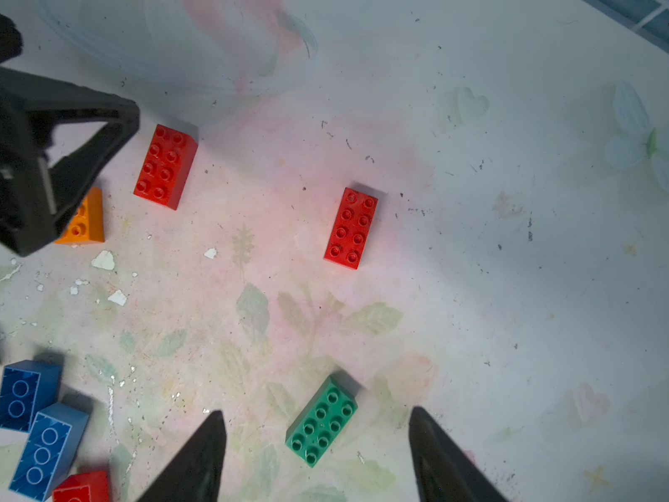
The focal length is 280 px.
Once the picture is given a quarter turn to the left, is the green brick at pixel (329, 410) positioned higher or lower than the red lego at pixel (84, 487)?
higher
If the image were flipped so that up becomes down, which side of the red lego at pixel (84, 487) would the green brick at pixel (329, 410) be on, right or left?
right
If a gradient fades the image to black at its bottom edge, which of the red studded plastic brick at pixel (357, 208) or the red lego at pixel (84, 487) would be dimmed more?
the red lego
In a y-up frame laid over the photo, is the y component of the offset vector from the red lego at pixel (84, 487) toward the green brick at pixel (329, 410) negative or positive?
positive
